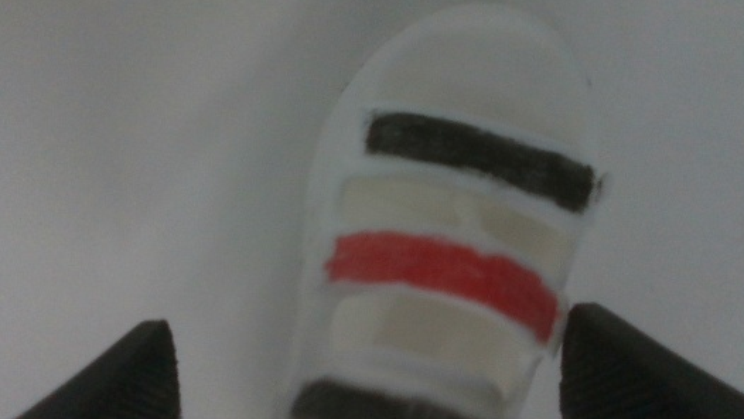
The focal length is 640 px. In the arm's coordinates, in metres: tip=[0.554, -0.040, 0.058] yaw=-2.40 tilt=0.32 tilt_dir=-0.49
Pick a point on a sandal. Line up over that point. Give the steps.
Sandal: at (457, 245)
Going straight down, the gripper lands at: (377, 358)
Error right in the image: about 0.014 m
Error up in the image: about 0.024 m
Image right, in the arm's axes = (cos(yaw), sin(yaw)) = (cos(-2.40), sin(-2.40)) = (-0.737, -0.675)
Image up, in the arm's axes = (-sin(yaw), cos(yaw)) = (0.675, -0.737)
Move = error right * image right + error up * image up = 0.014 * (-0.737, -0.675) + 0.024 * (0.675, -0.737) = (0.006, -0.027) m
New position = tip + move = (0.554, -0.040) + (0.006, -0.027) = (0.560, -0.067) m
Length of the move = sqrt(0.006^2 + (-0.027)^2) = 0.028 m
Lined up before the move (within 0.02 m)? 0.028 >= 0.02, so no
